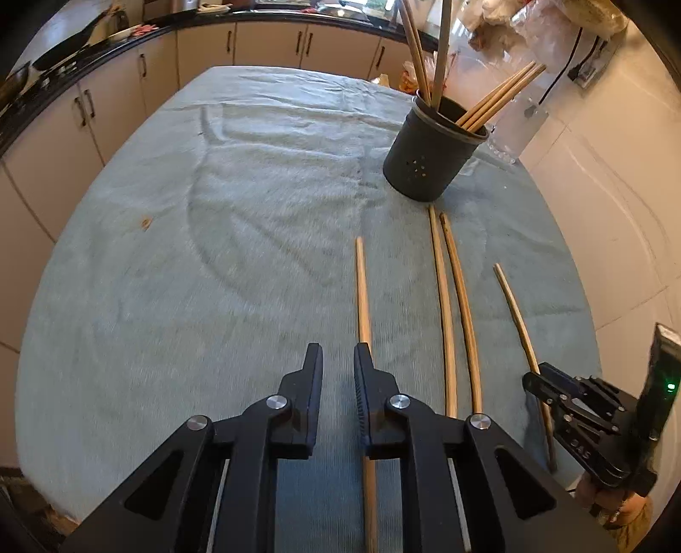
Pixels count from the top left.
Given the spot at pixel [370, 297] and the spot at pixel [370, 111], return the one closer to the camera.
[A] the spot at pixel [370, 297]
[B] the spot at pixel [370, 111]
A
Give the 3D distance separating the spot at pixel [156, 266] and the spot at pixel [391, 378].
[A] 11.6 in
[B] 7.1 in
B
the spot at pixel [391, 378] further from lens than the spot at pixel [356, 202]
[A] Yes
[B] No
B
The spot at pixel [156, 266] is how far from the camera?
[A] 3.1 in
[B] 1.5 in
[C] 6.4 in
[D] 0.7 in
C
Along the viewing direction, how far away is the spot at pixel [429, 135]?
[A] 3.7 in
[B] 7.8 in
B
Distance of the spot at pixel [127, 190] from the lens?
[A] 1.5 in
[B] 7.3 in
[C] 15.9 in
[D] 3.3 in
B
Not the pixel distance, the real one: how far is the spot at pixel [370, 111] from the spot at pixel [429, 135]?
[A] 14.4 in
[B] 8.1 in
B
